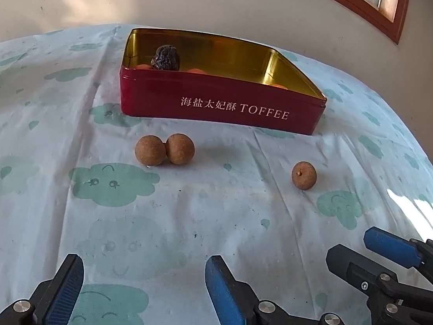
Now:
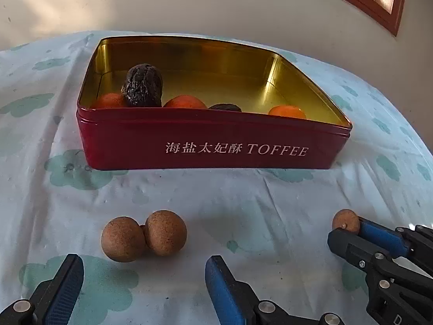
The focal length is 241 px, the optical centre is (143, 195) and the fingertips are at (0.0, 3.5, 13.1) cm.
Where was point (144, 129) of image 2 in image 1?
[166, 86]
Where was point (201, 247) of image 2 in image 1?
[204, 164]
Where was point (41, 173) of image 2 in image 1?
[86, 115]
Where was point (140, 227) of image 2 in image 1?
[162, 143]
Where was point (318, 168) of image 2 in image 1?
[301, 133]
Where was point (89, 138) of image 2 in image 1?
[127, 90]
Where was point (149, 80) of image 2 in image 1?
[171, 55]
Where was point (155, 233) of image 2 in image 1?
[173, 143]
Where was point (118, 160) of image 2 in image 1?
[146, 109]
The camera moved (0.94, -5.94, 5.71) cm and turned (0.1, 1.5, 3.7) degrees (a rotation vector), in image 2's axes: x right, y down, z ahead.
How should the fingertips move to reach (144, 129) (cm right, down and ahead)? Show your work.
Same point in image 1: (166, 86)
Lens distortion: too large to triangulate
Estimated depth ≈ 14.9 cm
Right of the camera = (x − centre x) × depth ÷ focal length = (144 − 143) × 14.9 ÷ 241 = 0.1 cm
Down from the camera = (y − centre y) × depth ÷ focal length = (129 − 195) × 14.9 ÷ 241 = -4.1 cm
Offset = (right, down, depth) − fingertips = (0.1, -4.1, 14.9) − (0.0, 3.5, 13.1) = (0.1, -7.6, 1.8) cm
Between the fingers? no
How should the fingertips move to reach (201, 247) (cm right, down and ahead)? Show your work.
Same point in image 1: (204, 164)
Lens distortion: small
With the camera's turn undone = (204, 164) rotated by (-0.1, -1.5, -3.7) degrees = (195, 161)
Shift in y = 161 − 247 = -86 px
Pixels from centre = 161 − 195 = -34 px
Depth = (focal length × move down − pixels from centre × move ahead) ÷ shift = (241 × (-5.94) − (-34) × 5.71) ÷ (-86) = (-1431.54 − (-194.14)) ÷ (-86) = -1237.4 ÷ (-86) = 14.4 cm
Right of the camera ≈ 3.6 cm
Down from the camera ≈ 3.2 cm
Offset = (right, down, depth) − fingertips = (3.6, 3.2, 14.4) − (0.0, 3.5, 13.1) = (3.6, -0.3, 1.3) cm
Between the fingers? maybe
